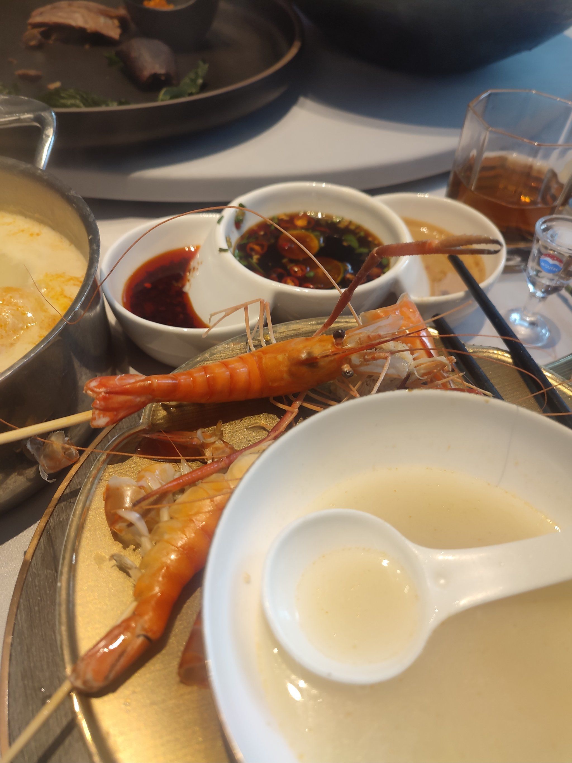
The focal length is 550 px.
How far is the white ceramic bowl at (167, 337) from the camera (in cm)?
29.8
